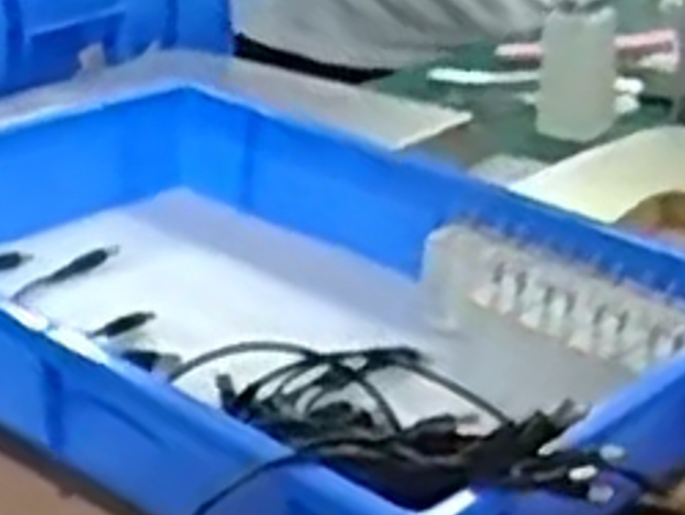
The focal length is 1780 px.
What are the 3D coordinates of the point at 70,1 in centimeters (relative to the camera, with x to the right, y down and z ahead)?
(-20.9, -19.7, 139.4)

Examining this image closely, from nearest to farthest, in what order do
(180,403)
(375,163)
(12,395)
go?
(180,403)
(12,395)
(375,163)

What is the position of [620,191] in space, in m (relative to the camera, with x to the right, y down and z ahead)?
(0.204, -0.049, 1.295)

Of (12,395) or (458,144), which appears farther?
(458,144)

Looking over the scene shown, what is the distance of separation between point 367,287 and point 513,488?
0.960 ft

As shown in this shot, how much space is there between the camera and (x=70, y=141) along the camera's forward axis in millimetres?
1048

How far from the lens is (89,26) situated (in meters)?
1.429

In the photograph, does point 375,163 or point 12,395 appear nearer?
point 12,395

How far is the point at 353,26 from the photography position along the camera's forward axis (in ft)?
5.842

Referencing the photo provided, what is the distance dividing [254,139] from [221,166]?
29 mm

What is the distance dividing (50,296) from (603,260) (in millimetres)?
294

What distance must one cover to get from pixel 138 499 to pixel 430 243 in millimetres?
233

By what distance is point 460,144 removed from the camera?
1.341m

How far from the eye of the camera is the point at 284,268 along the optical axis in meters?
0.995

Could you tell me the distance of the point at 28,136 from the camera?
1.042 m

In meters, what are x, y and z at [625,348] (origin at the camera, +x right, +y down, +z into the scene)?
(0.129, 0.041, 0.799)

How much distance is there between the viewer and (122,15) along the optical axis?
1.437 meters

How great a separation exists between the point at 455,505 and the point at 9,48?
80.2 cm

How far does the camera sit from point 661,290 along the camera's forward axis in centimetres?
86.2

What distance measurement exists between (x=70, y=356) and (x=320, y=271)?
239 millimetres

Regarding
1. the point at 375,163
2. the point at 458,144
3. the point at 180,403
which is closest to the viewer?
the point at 180,403

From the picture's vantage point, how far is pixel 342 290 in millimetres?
959
